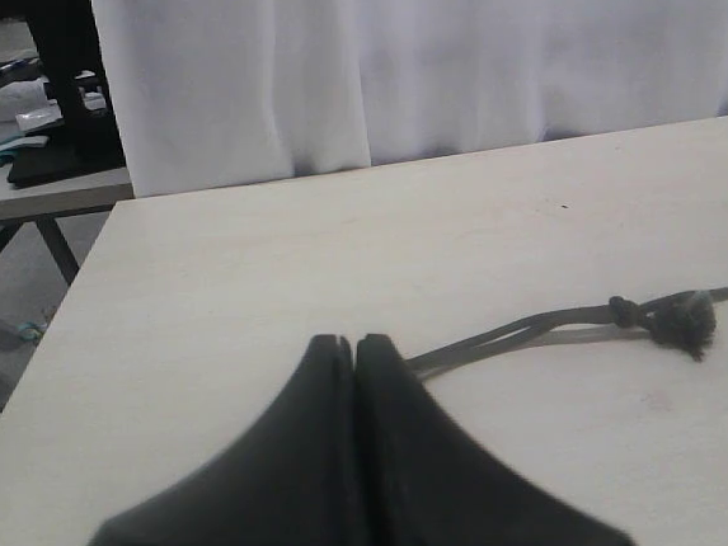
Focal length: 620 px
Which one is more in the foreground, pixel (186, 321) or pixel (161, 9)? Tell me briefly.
Pixel (186, 321) is the nearer one.
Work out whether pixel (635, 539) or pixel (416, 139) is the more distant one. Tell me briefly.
Pixel (416, 139) lies farther out.
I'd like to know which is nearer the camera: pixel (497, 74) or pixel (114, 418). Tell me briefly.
Pixel (114, 418) sits closer.
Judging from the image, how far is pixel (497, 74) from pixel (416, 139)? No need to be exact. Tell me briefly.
That's roughly 11 centimetres.
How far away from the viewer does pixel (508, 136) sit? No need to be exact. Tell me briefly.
Roughly 70 centimetres from the viewpoint.
